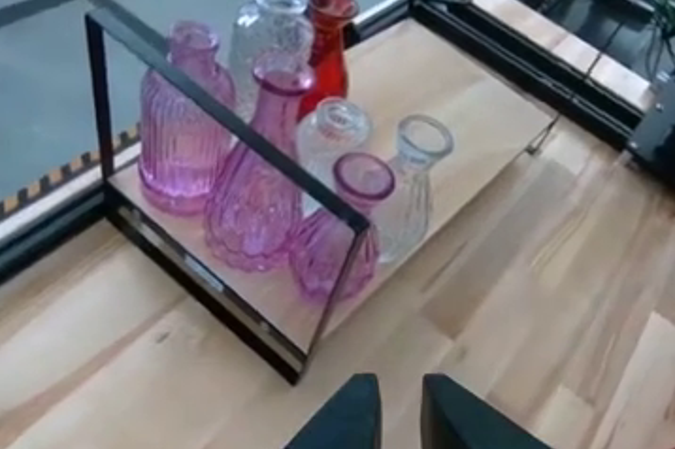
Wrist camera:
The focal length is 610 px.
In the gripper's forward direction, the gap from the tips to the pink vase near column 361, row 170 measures 26 centimeters.
